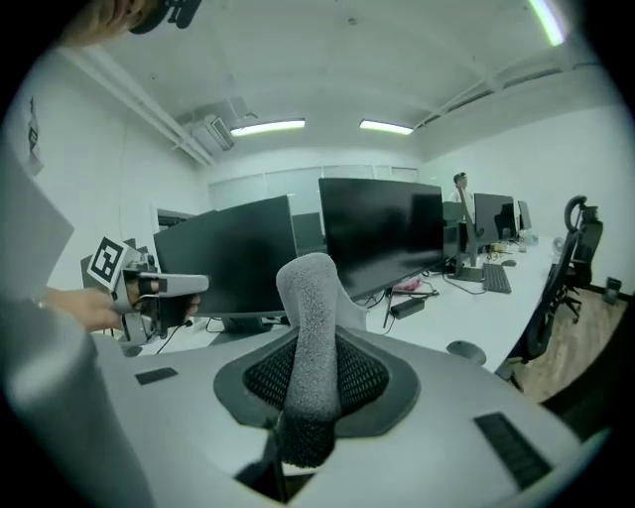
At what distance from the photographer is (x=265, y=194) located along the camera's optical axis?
2.762m

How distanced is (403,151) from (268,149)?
332.2 centimetres

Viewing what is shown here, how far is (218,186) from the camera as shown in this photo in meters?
2.561

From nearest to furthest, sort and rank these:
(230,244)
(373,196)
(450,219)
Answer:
(230,244)
(373,196)
(450,219)

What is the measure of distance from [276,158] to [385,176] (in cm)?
250.8

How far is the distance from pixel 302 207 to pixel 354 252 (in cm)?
269.3

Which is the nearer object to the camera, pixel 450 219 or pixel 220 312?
pixel 220 312

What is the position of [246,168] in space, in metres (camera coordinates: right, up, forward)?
(-1.457, 1.707, 2.612)

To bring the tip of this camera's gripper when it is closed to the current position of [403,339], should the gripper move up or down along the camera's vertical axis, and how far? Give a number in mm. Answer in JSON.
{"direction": "down", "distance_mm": 198}

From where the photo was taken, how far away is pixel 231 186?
2613mm

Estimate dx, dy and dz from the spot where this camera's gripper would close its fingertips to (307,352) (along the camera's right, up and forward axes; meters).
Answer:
(-0.001, -0.015, -0.015)

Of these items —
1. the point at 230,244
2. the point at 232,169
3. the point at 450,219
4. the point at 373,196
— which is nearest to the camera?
the point at 230,244

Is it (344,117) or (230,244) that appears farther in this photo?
(344,117)

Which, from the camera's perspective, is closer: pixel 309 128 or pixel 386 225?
pixel 386 225

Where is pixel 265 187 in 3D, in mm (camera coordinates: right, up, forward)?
(-1063, 1308, 2739)

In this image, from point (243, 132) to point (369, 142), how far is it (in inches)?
107.30

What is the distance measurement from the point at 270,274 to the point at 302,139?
3.377 m

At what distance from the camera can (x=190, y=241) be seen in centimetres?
38.2

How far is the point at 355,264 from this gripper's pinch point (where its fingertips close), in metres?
0.350

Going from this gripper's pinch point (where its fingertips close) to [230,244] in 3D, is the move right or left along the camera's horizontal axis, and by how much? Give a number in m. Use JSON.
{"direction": "left", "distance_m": 0.238}

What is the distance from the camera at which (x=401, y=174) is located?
3.312m

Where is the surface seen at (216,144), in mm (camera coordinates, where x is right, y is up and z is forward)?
(-2003, 2130, 2219)

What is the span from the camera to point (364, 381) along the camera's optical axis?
6.9 centimetres

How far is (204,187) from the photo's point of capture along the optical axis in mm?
2501

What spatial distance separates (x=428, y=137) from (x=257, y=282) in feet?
16.552

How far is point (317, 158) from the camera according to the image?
283.8 centimetres

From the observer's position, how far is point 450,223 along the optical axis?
3.249ft
